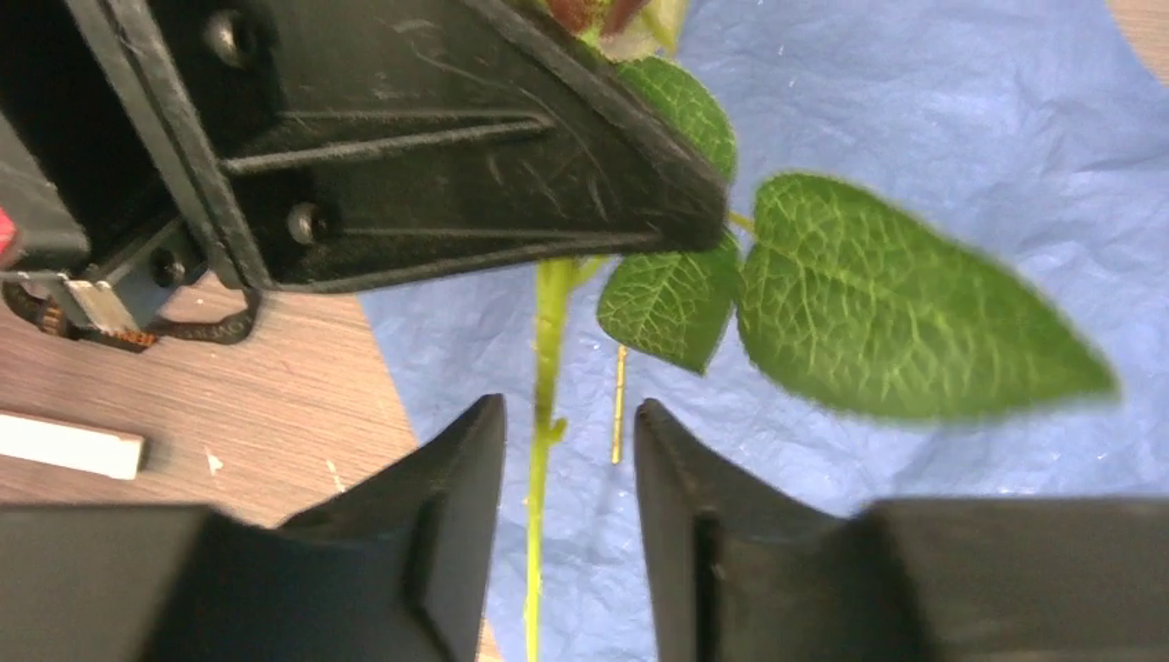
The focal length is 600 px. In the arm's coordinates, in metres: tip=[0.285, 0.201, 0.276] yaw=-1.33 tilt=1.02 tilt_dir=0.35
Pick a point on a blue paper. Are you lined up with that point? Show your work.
Blue paper: pixel (980, 104)
Going straight down, the gripper lands at: (639, 418)
Gap right in the image ≈ 0.227 m
Gap up in the image ≈ 0.200 m
Image right, in the arm's axes = (cos(yaw), sin(yaw)) = (cos(-1.33), sin(-1.33)) = (0.238, -0.971)
Image up, in the arm's axes = (-sin(yaw), cos(yaw)) = (0.971, 0.238)
Move = gap right × image right + gap up × image up = 0.227 × (0.238, -0.971) + 0.200 × (0.971, 0.238) = (0.248, -0.173) m
New position = tip + move = (0.285, 0.201) + (0.248, -0.173) = (0.533, 0.028) m
Distance to move = √(0.248² + (-0.173)²) = 0.302 m
Lined up (within 0.02 m)? 0.302 ≥ 0.02, so no
